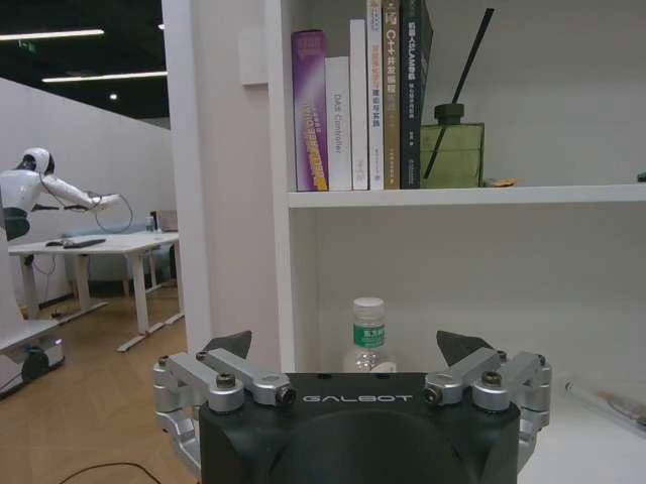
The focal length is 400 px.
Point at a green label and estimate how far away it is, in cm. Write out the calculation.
Pixel: (366, 337)
Opposite edges: (353, 336), (384, 336)
Apparent size = 384 - 353 = 31 px
Actual size: about 3.9 cm
Depth = focal length * actual size / apparent size = 400 * 3.9 / 31 = 50.3 cm
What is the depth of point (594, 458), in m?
0.502
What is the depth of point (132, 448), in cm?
173.4
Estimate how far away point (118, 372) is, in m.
2.465
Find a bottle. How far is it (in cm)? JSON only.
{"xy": [368, 357], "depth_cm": 50.4}
